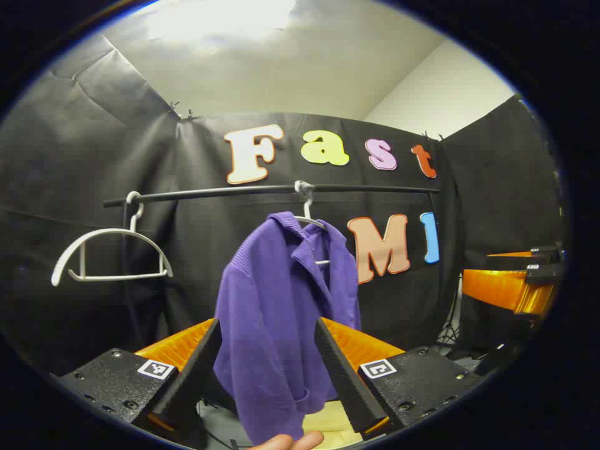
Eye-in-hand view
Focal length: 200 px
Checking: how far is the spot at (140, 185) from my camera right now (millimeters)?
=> ~480 millimeters
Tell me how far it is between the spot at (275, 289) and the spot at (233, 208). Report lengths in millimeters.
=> ~562 millimeters
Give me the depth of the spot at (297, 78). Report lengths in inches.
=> ~61.5 inches
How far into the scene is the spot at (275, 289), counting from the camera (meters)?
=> ~0.255 meters
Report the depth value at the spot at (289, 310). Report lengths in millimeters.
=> ~263 millimeters
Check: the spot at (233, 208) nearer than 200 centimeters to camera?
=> yep
